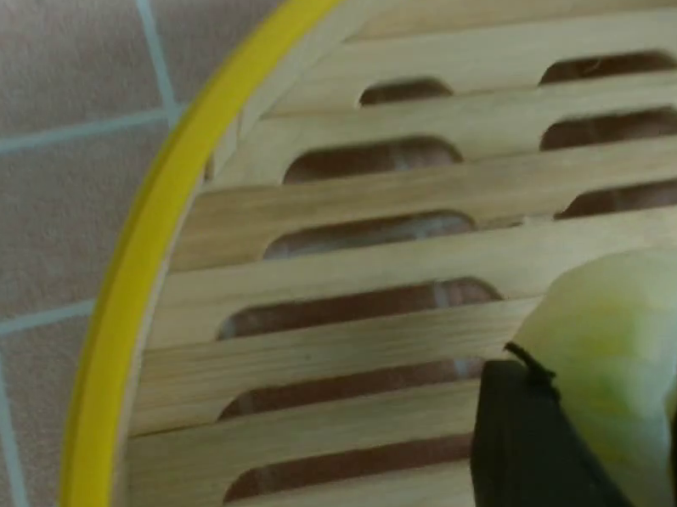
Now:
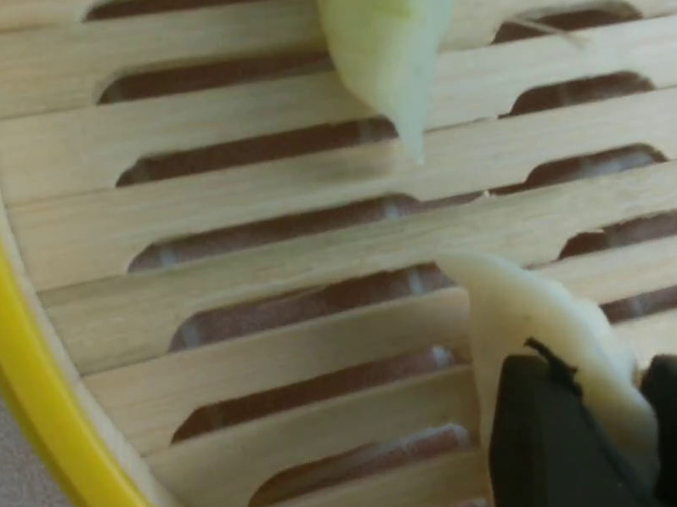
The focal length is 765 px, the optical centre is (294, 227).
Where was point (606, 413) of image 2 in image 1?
on the gripper
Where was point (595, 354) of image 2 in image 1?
moved
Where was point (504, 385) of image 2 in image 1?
on the gripper
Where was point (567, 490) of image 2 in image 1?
on the gripper
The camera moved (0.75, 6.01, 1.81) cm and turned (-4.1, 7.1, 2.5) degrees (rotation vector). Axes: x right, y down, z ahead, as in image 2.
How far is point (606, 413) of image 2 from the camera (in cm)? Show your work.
Match in image 1: it moves with the camera, so can't triangulate
Depth ≈ 10.8 cm
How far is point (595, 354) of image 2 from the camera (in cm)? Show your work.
Match in image 1: it moved, so can't triangulate
Depth ≈ 10.9 cm
